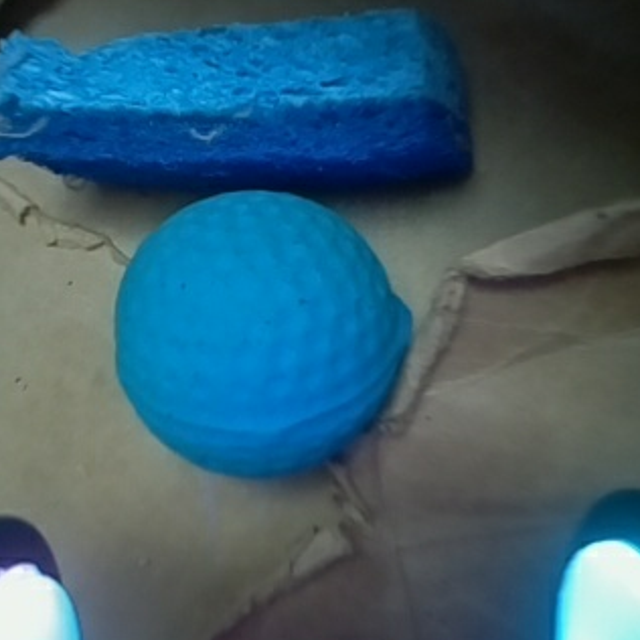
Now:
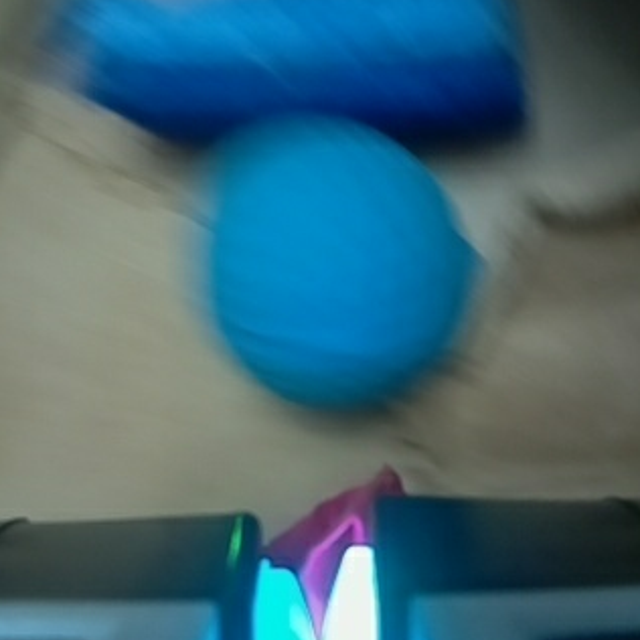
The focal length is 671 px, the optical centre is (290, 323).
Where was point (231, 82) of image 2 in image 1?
[142, 134]
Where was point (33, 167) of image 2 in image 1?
out of view
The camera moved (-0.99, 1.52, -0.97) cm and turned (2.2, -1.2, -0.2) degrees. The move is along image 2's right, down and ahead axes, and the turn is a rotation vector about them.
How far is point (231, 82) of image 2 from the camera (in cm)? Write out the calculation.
In image 1: (142, 134)
Lens distortion: small
With the camera's turn undone = (142, 134) rotated by (-2.2, 1.2, 0.2) degrees = (159, 162)
Shift in y = 162 − 82 = 80 px
Pixels from centre = 162 − 323 = -161 px
Depth = (focal length × move down − pixels from centre × move ahead) / shift = (671 × 1.52 − (-161) × (-0.97)) / 80 = (1019.92 − 156.17) / 80 = 863.75 / 80 = 10.8 cm
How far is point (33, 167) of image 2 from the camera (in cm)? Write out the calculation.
In image 1: out of view, so can't triangulate
Depth ≈ 14.2 cm
